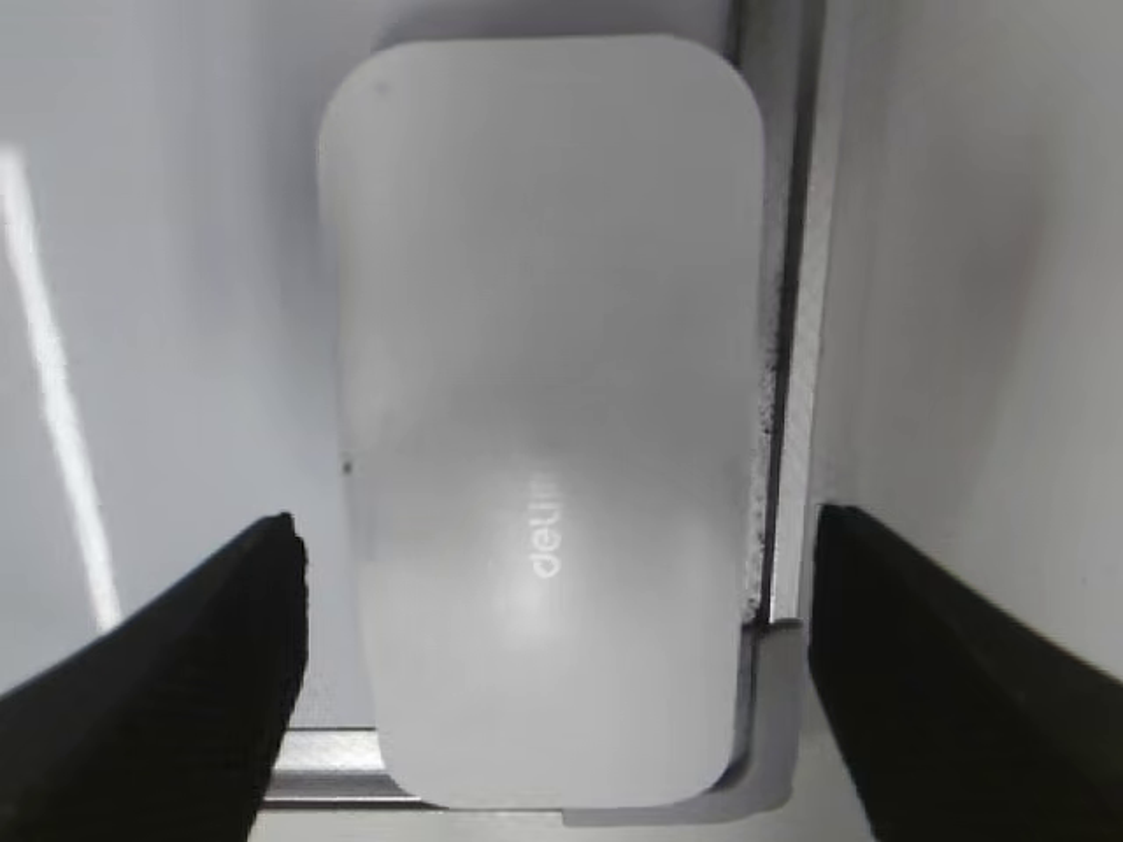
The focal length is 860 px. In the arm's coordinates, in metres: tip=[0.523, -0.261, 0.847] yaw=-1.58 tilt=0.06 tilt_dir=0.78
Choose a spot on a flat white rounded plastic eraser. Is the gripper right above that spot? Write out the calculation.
Flat white rounded plastic eraser: at (544, 423)
Where the gripper would land: (559, 508)
Offset right in the image ≈ -0.002 m
Offset up in the image ≈ 0.014 m
Image right, in the arm's axes = (cos(yaw), sin(yaw)) = (cos(-1.58), sin(-1.58)) = (-0.009, -1.000)
Image up, in the arm's axes = (-sin(yaw), cos(yaw)) = (1.000, -0.009)
Move = offset right × image right + offset up × image up = -0.002 × (-0.009, -1.000) + 0.014 × (1.000, -0.009) = (0.014, 0.002) m
Goal = tip + move = (0.523, -0.261) + (0.014, 0.002) = (0.537, -0.259) m
Distance to move = √(0.014² + 0.002²) = 0.014 m
Lined up (within 0.02 m)? 0.014 < 0.02, so yes
